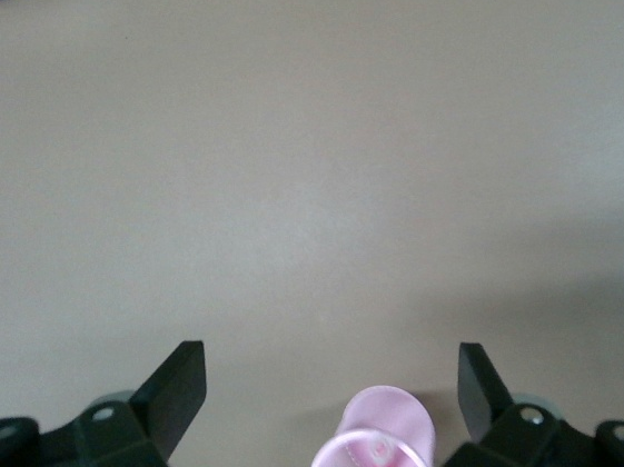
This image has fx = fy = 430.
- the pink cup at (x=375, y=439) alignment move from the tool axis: Right 2.1 centimeters, down 11.1 centimeters
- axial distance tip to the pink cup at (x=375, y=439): 12.3 centimeters
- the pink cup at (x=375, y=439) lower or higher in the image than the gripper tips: Lower
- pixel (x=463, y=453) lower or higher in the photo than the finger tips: Lower
